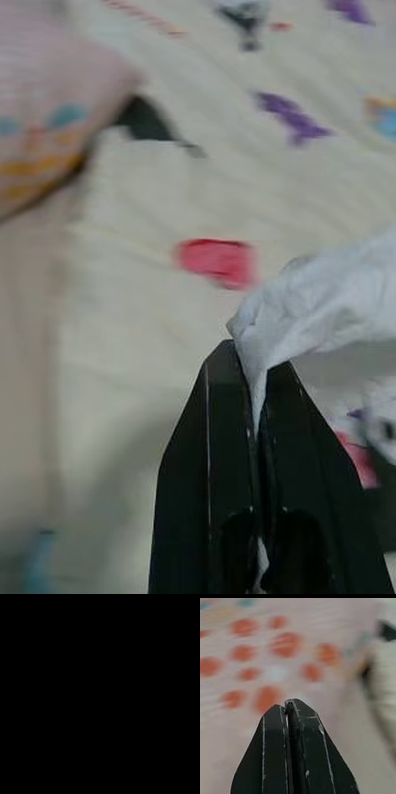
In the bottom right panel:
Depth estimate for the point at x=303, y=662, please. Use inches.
15.5

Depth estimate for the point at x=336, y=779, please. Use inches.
2.9

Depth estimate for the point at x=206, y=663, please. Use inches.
14.2

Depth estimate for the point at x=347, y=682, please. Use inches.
17.1

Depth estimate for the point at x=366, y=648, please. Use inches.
19.4

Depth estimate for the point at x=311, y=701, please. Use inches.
14.6

